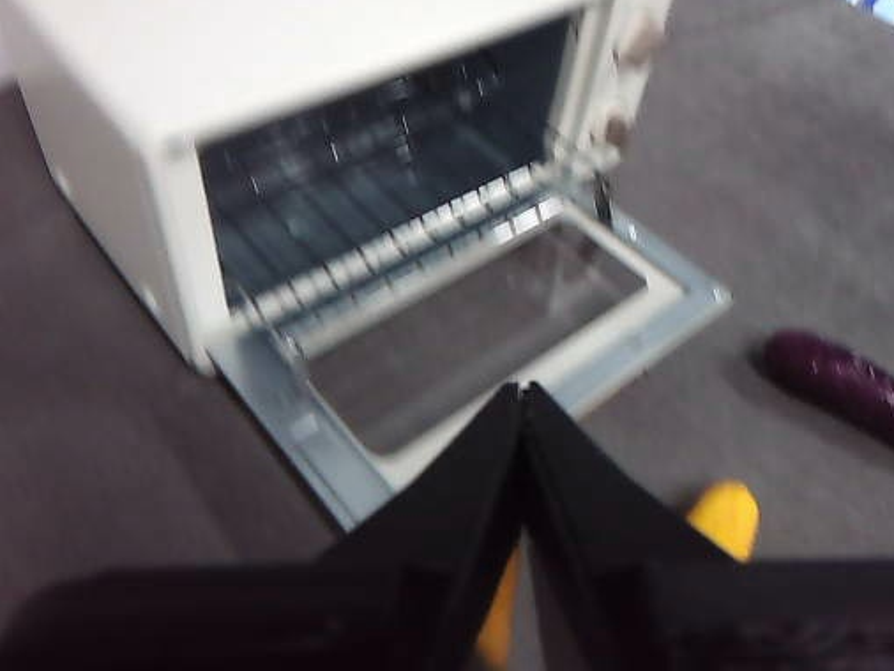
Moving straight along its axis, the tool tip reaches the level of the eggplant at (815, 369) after 35.9 centimetres.
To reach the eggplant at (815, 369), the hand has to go right.
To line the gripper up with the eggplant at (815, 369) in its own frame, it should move 19.1 centimetres right and 18.7 centimetres down.
